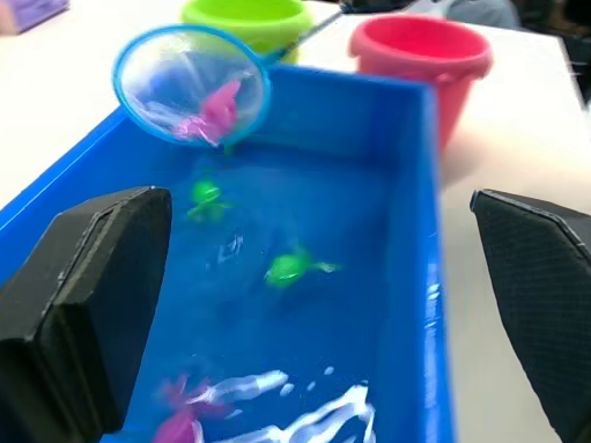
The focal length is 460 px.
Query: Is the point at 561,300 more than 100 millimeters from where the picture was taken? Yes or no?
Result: No
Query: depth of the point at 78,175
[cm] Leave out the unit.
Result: 22.7
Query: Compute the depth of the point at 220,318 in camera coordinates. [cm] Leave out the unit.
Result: 22.8
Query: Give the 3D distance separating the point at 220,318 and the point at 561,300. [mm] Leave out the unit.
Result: 182
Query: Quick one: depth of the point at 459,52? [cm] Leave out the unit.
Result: 38.3
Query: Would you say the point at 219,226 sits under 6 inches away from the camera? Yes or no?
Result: No
